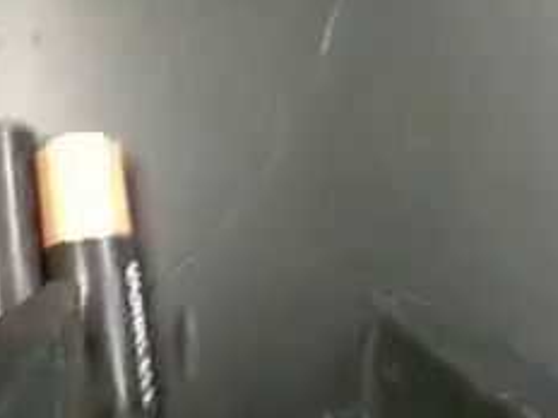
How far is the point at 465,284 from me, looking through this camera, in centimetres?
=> Estimated at 14.5 centimetres.
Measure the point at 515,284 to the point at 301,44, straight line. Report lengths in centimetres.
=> ~5.8 centimetres
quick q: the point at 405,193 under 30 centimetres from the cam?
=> Yes
